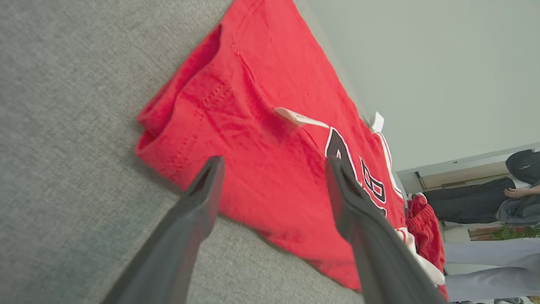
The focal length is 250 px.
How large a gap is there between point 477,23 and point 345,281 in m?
0.680

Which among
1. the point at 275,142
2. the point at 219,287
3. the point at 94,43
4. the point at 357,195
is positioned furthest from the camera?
the point at 275,142

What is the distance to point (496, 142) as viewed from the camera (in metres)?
0.735

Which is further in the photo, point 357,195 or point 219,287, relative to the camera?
point 219,287

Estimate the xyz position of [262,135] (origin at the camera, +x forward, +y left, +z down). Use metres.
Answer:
(0.153, 0.004, -0.010)

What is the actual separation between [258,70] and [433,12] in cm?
62.4

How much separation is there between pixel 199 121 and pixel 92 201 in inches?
2.24

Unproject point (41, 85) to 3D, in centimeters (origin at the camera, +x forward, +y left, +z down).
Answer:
(8.7, 8.3, -2.4)

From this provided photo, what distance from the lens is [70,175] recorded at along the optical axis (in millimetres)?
92

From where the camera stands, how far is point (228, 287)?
137mm

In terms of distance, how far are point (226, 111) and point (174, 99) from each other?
3.2cm

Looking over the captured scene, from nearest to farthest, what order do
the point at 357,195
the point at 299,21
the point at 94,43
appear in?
the point at 357,195 → the point at 94,43 → the point at 299,21

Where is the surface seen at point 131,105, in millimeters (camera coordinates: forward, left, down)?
(109, 61, -20)

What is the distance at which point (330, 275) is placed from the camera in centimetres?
20.4

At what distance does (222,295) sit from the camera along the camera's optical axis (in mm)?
135

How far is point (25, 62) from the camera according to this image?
0.277ft

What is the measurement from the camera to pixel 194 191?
0.081 metres

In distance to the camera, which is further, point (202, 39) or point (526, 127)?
point (526, 127)

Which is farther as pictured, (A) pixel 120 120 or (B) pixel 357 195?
(A) pixel 120 120

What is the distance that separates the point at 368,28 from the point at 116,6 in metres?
0.672

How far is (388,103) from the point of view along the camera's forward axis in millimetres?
768

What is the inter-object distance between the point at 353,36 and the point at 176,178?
2.255 ft

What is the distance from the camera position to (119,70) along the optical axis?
107 mm
